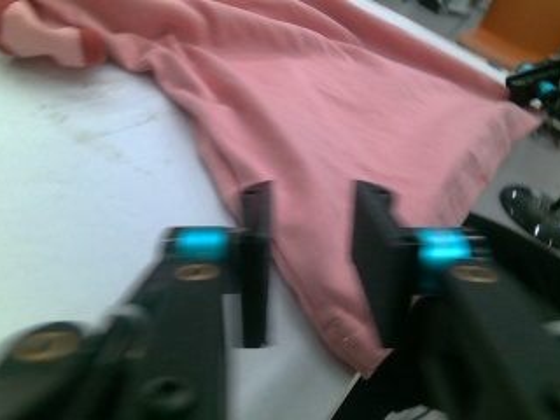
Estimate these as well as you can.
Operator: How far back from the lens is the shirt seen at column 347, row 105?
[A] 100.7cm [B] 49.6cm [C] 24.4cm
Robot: C
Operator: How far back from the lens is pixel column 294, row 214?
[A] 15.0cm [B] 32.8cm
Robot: A
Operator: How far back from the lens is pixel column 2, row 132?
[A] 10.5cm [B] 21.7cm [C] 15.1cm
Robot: C
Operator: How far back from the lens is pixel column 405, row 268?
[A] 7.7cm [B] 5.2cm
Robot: A
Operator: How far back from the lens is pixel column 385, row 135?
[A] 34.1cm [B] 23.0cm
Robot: B
